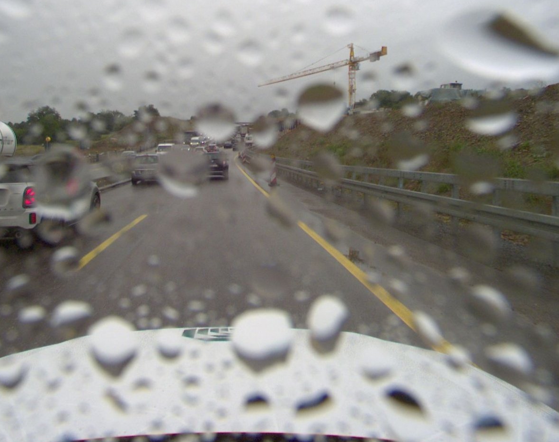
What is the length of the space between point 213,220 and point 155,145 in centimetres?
1322

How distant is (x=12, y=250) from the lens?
6427mm

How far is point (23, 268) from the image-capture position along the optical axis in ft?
21.3

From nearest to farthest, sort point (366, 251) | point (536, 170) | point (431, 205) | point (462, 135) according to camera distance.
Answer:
point (366, 251)
point (431, 205)
point (536, 170)
point (462, 135)

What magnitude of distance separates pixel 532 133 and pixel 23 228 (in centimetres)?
1839

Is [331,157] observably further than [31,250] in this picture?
Yes

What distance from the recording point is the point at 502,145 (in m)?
19.4

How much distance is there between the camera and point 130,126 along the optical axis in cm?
2206

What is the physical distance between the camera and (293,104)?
854 inches

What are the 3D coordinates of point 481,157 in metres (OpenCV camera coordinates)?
(7.35, -2.46, 18.34)

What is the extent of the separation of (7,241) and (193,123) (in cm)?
1957

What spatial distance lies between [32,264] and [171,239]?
7.97 feet

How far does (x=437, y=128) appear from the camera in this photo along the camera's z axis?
27319mm

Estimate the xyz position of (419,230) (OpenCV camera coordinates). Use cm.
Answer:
(272, 12, 989)

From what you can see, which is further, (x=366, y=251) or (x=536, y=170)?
(x=536, y=170)

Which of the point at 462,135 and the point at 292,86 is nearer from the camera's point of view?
the point at 292,86

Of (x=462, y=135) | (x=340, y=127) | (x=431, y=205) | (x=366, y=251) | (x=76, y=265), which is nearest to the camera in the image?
(x=76, y=265)

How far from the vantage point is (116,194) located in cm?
1830

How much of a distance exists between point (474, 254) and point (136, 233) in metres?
5.87

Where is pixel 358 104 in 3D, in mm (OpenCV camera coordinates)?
(10272, -15716, 62987)

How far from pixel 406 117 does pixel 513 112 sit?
1191 cm

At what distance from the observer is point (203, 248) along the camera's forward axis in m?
7.54

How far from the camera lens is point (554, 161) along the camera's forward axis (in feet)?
49.8
